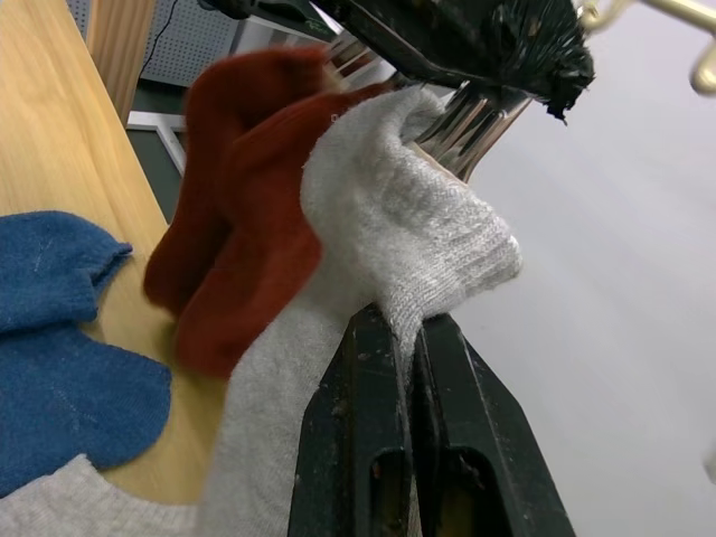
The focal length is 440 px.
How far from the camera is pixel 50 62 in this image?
1.312 ft

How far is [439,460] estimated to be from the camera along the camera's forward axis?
0.202ft

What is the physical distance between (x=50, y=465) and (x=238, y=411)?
0.166 metres

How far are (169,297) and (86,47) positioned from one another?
0.340 meters

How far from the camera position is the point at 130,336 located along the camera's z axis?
273 millimetres

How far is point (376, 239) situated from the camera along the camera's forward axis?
3.51 inches

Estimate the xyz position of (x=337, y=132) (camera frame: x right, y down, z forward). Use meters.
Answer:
(-0.005, -0.033, 0.109)

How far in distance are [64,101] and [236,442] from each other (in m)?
0.397

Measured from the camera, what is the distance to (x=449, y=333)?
75mm

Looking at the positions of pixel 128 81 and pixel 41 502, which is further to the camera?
pixel 128 81

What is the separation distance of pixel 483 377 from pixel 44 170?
1.208ft

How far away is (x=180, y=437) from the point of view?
0.834 feet

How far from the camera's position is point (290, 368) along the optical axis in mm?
108

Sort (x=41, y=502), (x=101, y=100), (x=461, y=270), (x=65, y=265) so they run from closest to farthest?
(x=461, y=270), (x=41, y=502), (x=65, y=265), (x=101, y=100)

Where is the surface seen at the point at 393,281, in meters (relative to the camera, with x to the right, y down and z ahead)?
(0.006, 0.003, 0.081)

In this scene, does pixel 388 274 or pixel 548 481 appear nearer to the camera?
pixel 548 481

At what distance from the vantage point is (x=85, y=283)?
0.264m

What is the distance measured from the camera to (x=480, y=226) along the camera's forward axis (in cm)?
8.4

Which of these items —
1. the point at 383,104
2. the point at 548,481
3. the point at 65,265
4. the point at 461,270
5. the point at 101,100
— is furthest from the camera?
the point at 101,100

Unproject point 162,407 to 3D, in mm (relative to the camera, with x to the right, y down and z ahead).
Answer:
(-115, 84, 255)

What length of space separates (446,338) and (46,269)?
277 mm

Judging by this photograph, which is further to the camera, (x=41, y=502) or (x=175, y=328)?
(x=175, y=328)

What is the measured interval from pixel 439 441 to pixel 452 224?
0.132ft
